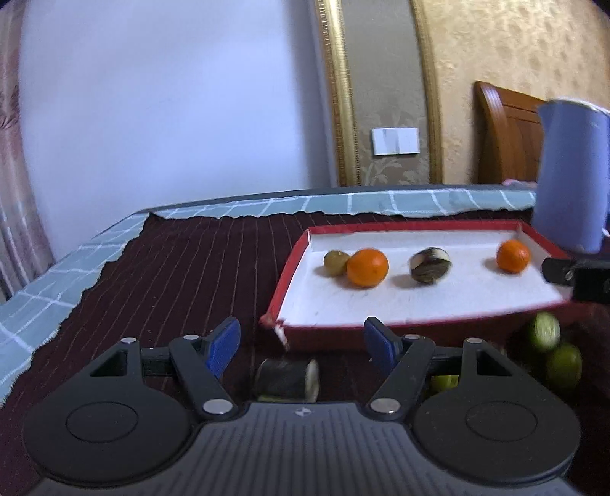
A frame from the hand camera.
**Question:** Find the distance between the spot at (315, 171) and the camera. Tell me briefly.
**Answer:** Somewhere near 97.5 centimetres.

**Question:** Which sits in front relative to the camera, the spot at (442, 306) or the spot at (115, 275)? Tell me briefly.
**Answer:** Looks like the spot at (442, 306).

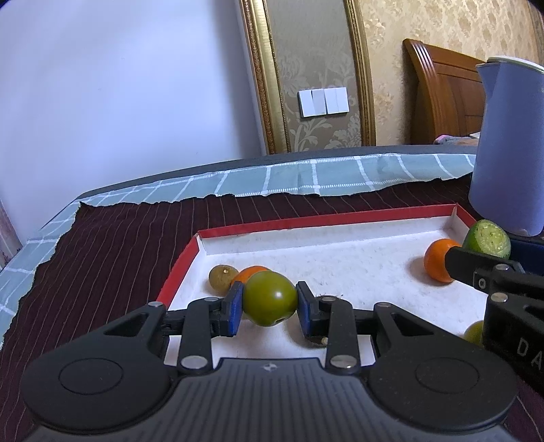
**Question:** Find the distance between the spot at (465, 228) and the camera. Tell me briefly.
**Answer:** Somewhere near 23.0 centimetres.

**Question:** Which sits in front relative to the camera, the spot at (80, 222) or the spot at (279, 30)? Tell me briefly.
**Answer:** Looks like the spot at (80, 222).

